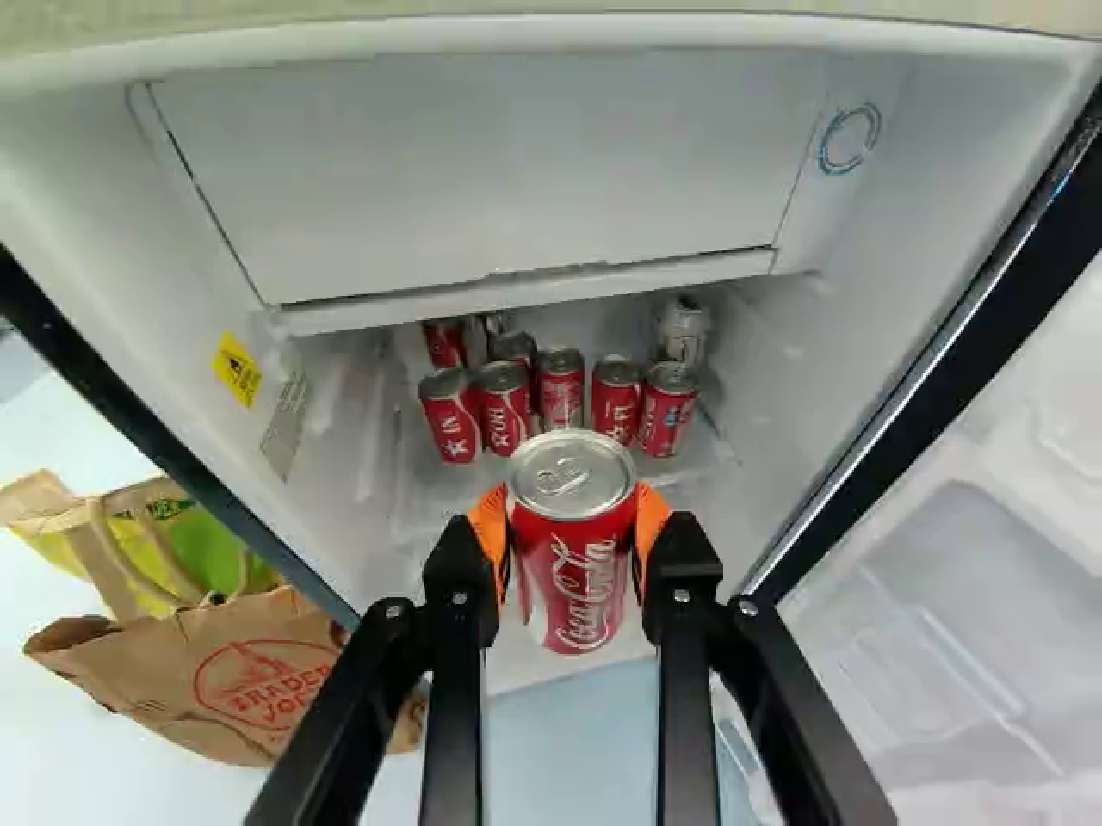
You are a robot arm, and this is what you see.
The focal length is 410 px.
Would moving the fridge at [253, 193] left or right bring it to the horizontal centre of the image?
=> right
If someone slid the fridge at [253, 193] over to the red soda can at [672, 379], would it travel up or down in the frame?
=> down
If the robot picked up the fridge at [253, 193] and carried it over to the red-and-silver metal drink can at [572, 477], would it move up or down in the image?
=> down
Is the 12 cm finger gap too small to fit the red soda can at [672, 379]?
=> no
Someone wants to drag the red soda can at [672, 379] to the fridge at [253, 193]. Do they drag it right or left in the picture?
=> left
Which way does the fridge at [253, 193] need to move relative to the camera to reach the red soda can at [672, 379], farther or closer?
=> farther
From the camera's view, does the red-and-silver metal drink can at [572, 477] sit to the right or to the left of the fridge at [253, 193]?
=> right
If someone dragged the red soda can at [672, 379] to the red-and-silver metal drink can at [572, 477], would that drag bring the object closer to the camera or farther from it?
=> closer
